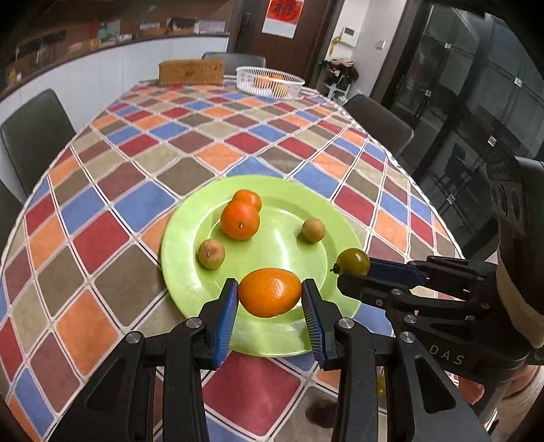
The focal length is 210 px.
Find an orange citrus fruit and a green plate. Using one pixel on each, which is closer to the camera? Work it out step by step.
Orange citrus fruit: at (270, 296), depth ~ 10.5 cm
Green plate: at (190, 238), depth ~ 20.3 cm
Depths: 10.5 < 20.3
Answer: orange citrus fruit
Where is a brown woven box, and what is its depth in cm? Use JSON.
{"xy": [191, 72], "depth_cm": 56.9}
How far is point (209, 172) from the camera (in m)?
0.295
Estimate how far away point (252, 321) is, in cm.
16.9
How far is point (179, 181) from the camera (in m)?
0.272
